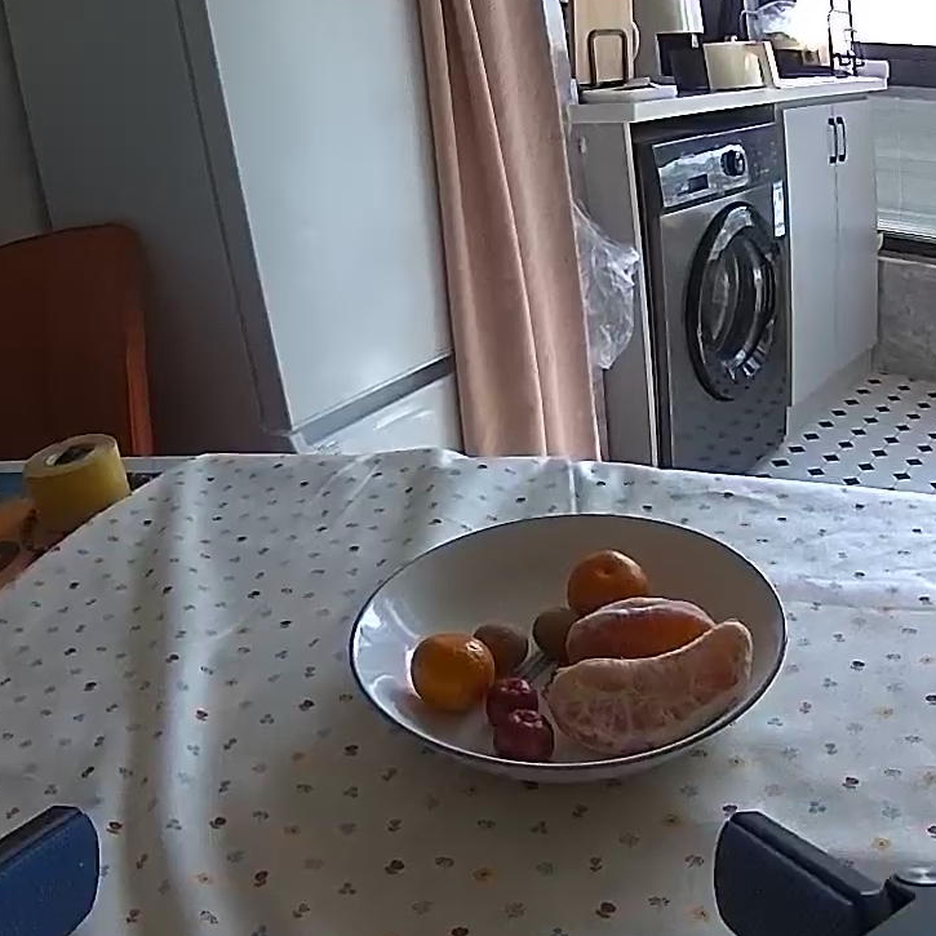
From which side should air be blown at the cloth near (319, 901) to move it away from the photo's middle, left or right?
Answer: Right.
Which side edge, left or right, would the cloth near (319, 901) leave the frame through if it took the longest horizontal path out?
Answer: Right.
